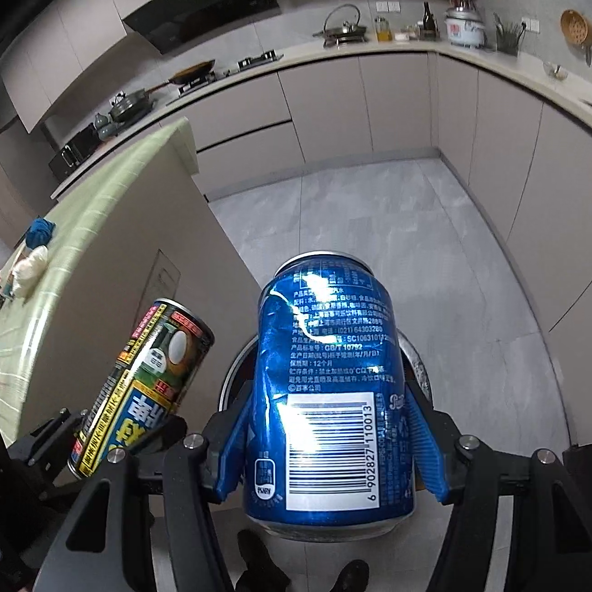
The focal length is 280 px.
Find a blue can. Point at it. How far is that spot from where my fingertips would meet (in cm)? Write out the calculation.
Where the fingertips would meet: at (331, 391), depth ≈ 12.9 cm
Blue can: at (327, 451), depth ≈ 7.8 cm
Ahead = object depth − fingertip depth = 7.8 − 12.9 = -5.1 cm
Right of the fingertips ≈ -0.2 cm
Down from the fingertips ≈ 0.5 cm
Straight-line distance = √(ahead² + right² + down²) = √((-5.1)² + (-0.2)² + 0.5²) = 5.1 cm
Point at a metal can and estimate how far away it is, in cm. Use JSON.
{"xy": [153, 373], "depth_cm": 13.2}
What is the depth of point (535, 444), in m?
0.694
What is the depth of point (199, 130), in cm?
125.6
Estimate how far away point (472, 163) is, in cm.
109.1
